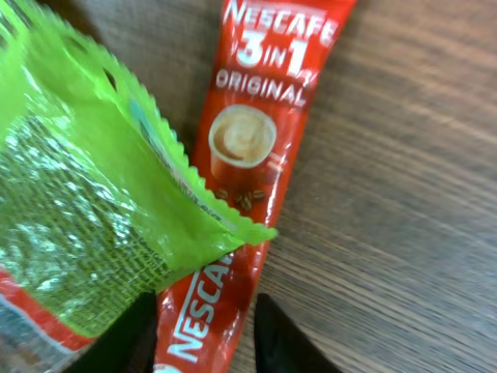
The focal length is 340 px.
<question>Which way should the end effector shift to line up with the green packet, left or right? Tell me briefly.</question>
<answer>The green packet? left.</answer>
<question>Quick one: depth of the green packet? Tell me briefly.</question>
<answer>9.9cm.</answer>
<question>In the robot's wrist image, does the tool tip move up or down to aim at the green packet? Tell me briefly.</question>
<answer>Up, toward the green packet.</answer>
